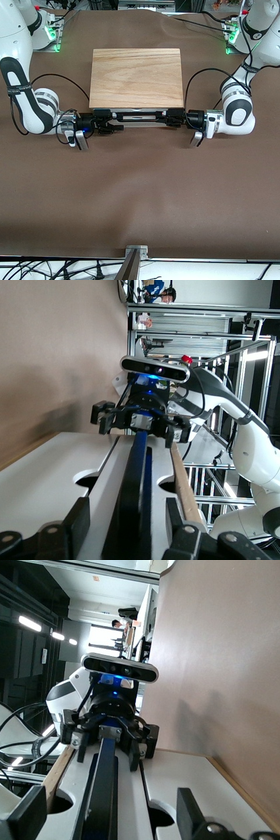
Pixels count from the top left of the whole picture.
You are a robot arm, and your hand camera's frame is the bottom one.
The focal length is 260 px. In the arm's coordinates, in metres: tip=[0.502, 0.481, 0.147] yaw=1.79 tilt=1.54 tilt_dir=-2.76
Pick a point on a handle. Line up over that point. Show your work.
Handle: at (105, 794)
Where the gripper would land: (112, 795)
Error right in the image: about 0.002 m
Error up in the image: about -0.002 m
Image right, in the arm's axes = (cos(yaw), sin(yaw)) = (cos(1.79), sin(1.79)) = (-0.217, 0.976)
Image up, in the arm's axes = (-sin(yaw), cos(yaw)) = (-0.976, -0.217)
Move = error right * image right + error up * image up = 0.002 * (-0.217, 0.976) + (-0.002) * (-0.976, -0.217) = (0.002, 0.002) m
New position = tip + move = (0.502, 0.481) + (0.002, 0.002) = (0.504, 0.483) m
Length of the move = sqrt(0.002^2 + 0.002^2) = 0.003 m
Lined up before the move (within 0.02 m)? 0.003 < 0.02, so yes
